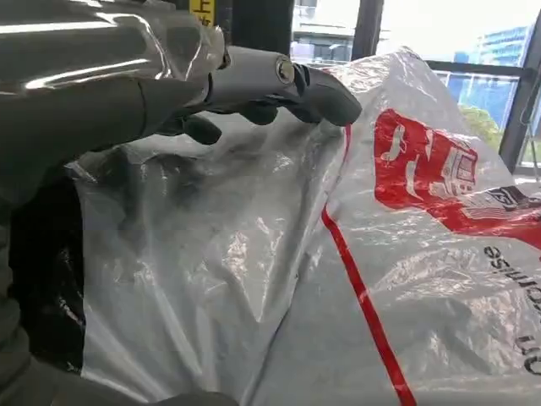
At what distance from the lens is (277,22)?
300 millimetres

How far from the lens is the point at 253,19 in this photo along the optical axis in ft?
0.99

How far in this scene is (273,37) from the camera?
0.30 meters

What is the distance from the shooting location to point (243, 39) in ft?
1.01
